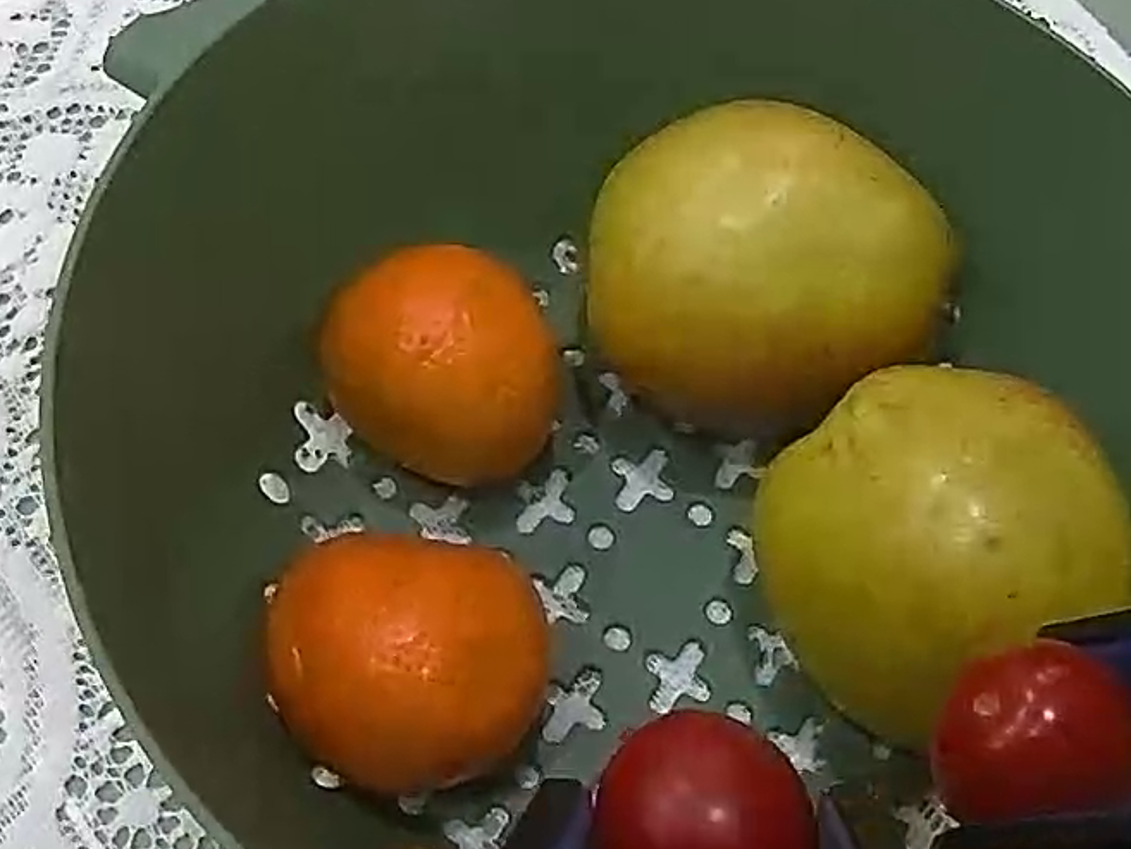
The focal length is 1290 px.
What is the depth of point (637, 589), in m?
0.245
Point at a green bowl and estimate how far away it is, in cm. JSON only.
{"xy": [458, 74], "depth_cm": 21.8}
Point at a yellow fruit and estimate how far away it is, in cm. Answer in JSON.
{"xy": [947, 517], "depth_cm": 20.0}
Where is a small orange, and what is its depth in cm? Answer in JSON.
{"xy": [439, 362], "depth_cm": 21.0}
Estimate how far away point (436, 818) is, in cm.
21.2
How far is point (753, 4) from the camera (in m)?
0.230
